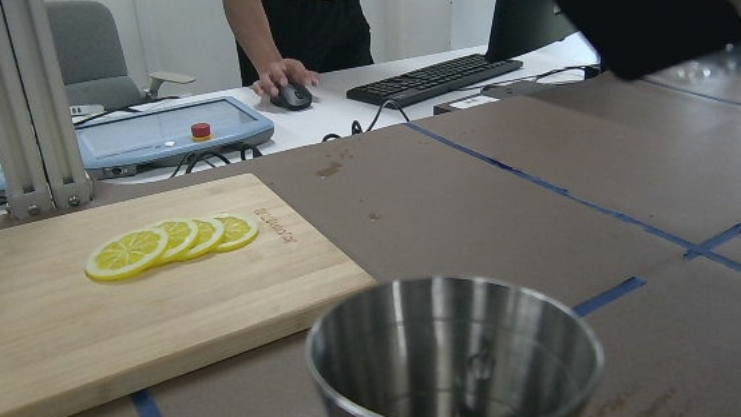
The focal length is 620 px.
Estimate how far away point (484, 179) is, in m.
0.616
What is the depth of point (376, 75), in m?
1.447
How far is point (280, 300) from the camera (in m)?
0.401
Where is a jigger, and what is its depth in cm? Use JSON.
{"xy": [458, 384], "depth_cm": 13.6}
